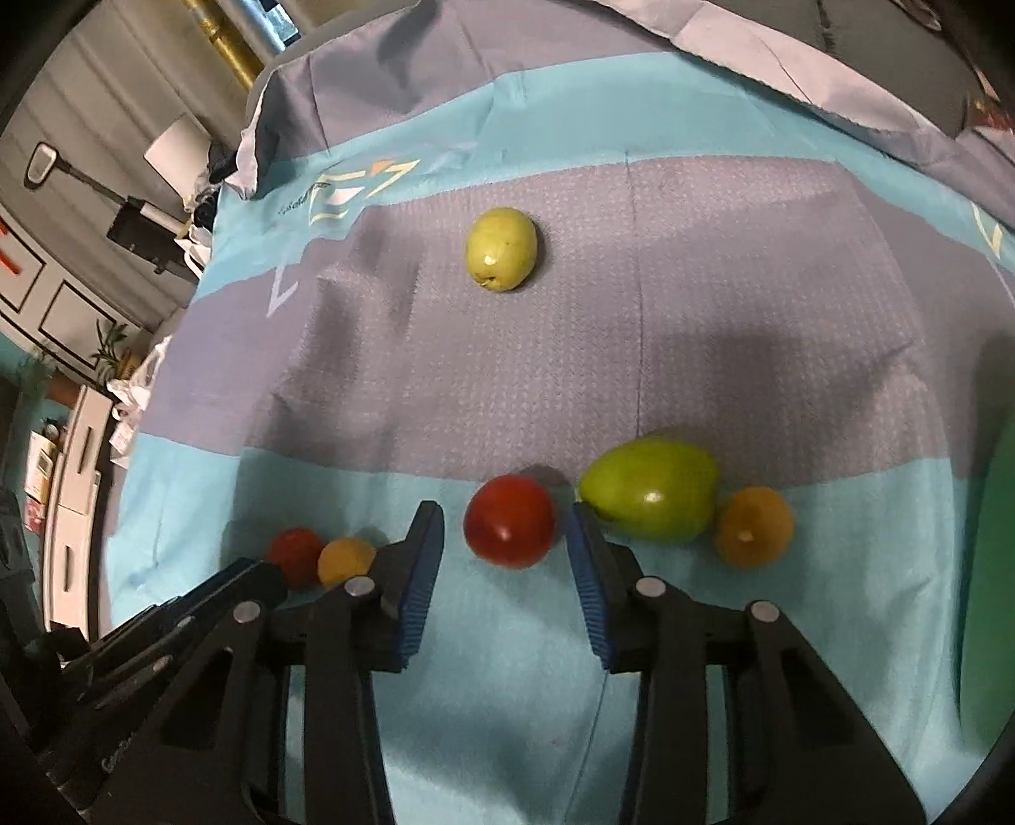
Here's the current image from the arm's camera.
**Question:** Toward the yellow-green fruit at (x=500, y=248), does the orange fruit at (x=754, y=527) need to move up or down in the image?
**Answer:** up

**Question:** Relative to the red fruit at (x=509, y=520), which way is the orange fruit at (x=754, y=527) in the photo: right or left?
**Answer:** right

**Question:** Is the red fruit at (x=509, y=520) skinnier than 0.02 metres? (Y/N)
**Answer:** N

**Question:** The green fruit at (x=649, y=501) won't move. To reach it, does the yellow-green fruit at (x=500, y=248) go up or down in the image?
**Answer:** down

